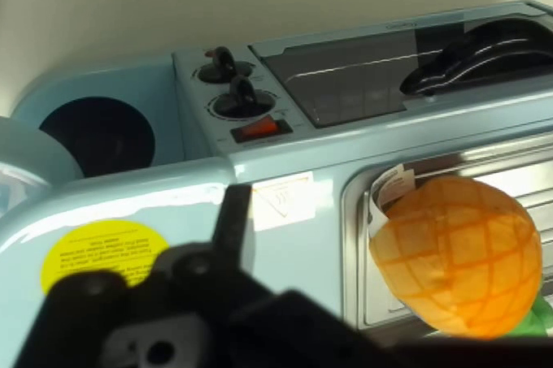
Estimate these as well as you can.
Q: Could you tell me the width of the plush orange pineapple at (455,245)? Tell me briefly.
A: 90mm wide.
